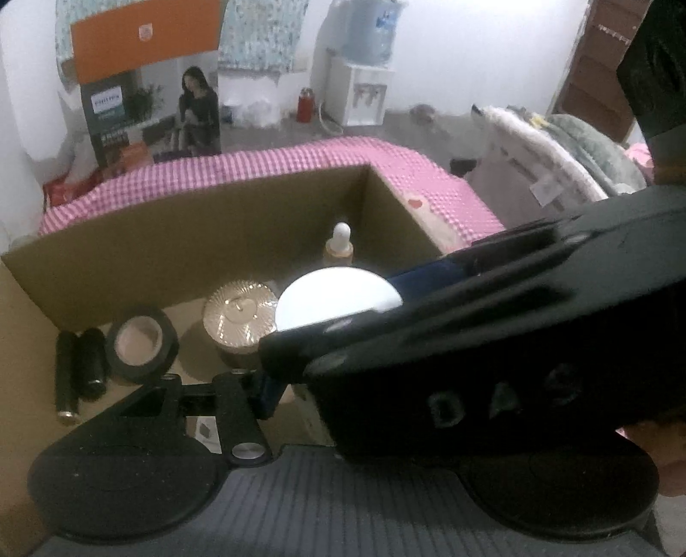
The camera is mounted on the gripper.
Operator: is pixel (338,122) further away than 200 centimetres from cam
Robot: No.
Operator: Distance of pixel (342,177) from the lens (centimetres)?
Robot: 23.1 centimetres.
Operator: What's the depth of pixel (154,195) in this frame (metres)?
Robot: 0.313 metres.
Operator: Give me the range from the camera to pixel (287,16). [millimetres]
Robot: 1090 millimetres.
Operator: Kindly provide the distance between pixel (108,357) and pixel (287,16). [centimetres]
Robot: 156.7 centimetres.
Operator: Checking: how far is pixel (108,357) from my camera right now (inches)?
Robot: 7.8 inches.
